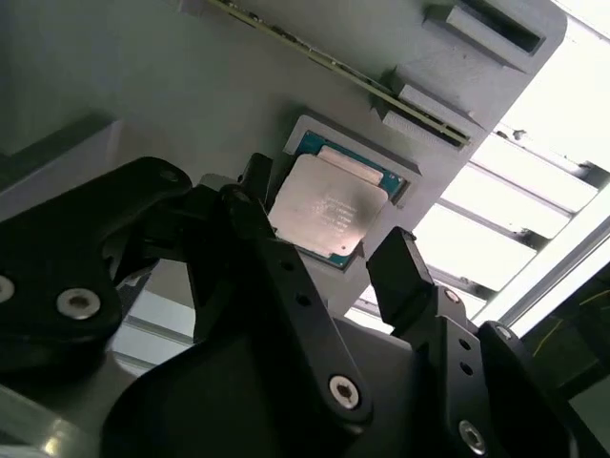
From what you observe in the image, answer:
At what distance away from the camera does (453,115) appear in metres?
0.131

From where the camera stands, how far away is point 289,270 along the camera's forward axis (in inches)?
3.31

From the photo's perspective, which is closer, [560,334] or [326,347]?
[326,347]

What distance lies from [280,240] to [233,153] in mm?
86

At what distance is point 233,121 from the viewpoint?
6.33 inches

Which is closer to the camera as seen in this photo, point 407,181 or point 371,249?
point 407,181

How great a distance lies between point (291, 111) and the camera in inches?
6.19

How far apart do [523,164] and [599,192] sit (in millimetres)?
41

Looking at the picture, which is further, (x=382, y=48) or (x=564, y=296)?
(x=564, y=296)

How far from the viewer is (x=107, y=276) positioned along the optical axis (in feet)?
0.219

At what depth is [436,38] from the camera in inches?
5.48

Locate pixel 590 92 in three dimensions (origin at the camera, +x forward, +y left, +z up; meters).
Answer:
(0.154, -0.118, 0.056)

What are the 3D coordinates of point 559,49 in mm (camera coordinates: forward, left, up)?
(146, -100, 69)

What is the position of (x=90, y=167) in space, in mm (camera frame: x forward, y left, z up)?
(157, 89, 25)

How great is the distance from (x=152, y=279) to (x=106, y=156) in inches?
2.89

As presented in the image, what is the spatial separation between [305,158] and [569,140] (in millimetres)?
118

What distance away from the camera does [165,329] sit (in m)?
0.242

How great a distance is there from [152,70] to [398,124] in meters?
0.100

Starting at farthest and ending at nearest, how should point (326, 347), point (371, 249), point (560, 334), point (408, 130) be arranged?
point (560, 334)
point (371, 249)
point (408, 130)
point (326, 347)

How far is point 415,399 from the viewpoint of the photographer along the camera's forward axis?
0.250 feet

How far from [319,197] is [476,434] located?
10.9cm

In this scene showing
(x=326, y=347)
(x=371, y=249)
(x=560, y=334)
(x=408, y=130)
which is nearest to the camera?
(x=326, y=347)

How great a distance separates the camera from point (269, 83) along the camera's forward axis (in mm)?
152
